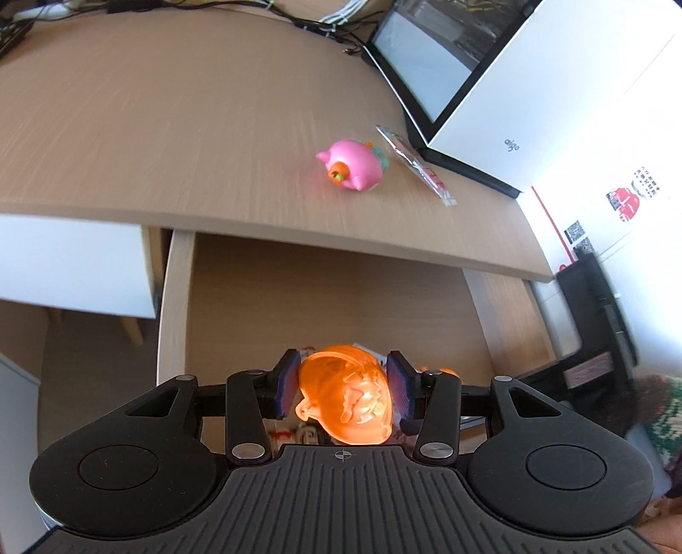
Based on this photo, what's the distance between point x=584, y=435 and point x=250, y=437, in cm?
8 cm
Tell me which of point x=477, y=411 and point x=447, y=254 sits nearer to the lens.
point x=477, y=411
how far away is point x=242, y=417 from the camera in this shot
(in cm)
7 cm
